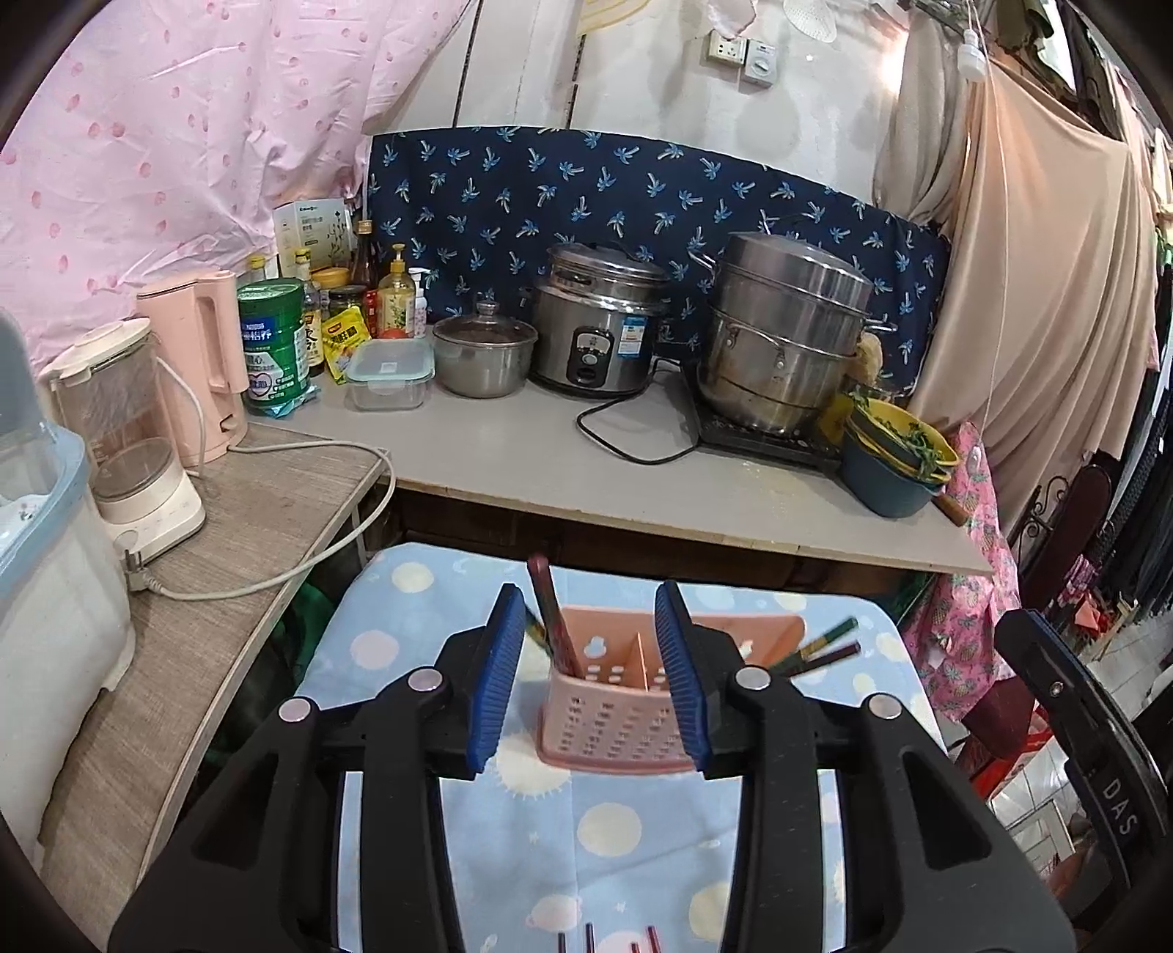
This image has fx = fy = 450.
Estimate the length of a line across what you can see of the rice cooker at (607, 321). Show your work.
Actual size ~ 22.7 cm
Opposite edges: (533, 311), (657, 329)
Size in pixels = sqrt((657 - 533)**2 + (329 - 311)**2) = 125 px
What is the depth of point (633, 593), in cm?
49.7
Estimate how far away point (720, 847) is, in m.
0.258
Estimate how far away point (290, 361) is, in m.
0.579
